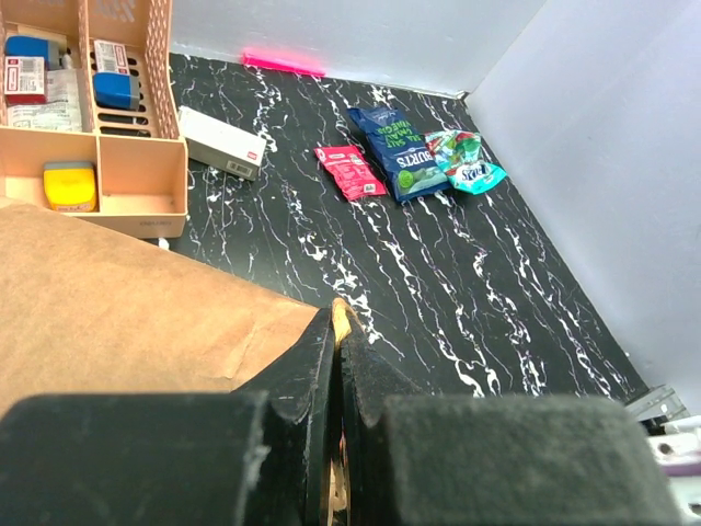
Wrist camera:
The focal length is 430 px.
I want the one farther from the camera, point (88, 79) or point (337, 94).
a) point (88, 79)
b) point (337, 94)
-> b
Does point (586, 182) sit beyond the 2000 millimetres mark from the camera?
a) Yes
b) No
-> b
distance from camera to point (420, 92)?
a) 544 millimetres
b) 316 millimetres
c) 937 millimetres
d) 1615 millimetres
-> c
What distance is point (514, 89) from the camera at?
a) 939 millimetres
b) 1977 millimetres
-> a
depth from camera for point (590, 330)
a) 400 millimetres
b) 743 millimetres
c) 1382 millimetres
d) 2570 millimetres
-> b
